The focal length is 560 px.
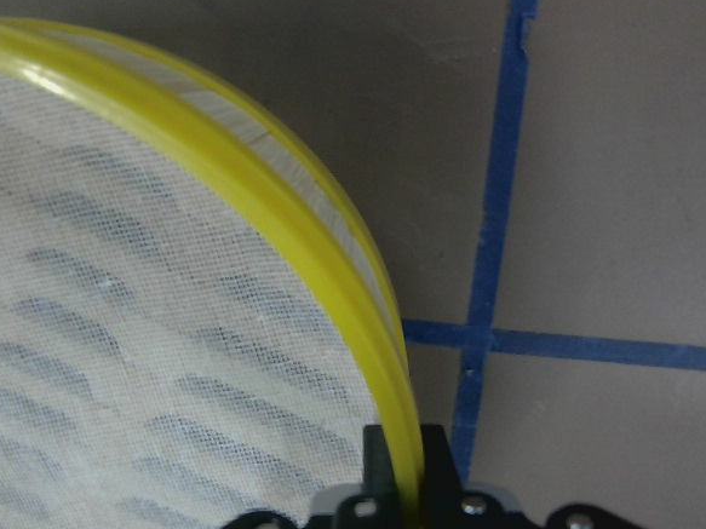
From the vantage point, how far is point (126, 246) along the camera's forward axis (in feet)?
0.476

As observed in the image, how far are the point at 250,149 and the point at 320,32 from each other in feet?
0.335

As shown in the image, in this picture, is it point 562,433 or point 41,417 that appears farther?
point 562,433

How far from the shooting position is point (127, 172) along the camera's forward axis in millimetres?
137

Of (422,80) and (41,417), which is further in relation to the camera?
(422,80)

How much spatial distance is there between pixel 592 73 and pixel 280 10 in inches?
4.31

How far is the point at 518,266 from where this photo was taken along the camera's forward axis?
211mm

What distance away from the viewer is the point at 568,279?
212mm

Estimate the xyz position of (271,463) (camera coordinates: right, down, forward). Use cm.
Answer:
(-2.3, 5.7, 16.3)

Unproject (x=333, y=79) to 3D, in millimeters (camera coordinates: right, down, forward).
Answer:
(-7, -65, 196)

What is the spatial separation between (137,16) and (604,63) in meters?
0.162

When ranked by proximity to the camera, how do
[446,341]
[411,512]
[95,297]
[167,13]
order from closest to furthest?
[411,512], [95,297], [167,13], [446,341]

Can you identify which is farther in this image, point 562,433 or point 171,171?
point 562,433

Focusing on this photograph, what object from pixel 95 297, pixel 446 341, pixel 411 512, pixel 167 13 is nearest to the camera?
pixel 411 512

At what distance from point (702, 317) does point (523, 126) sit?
0.103 m

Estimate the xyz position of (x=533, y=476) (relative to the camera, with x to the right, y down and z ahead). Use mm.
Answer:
(76, 89, 237)

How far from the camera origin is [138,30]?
0.196 m

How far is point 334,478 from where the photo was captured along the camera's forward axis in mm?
162

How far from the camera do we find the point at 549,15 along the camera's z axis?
0.617ft

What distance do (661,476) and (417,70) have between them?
0.193 m

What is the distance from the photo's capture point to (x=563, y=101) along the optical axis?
195mm

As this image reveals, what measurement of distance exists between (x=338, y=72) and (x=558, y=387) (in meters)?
0.149

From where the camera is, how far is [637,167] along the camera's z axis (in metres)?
0.201
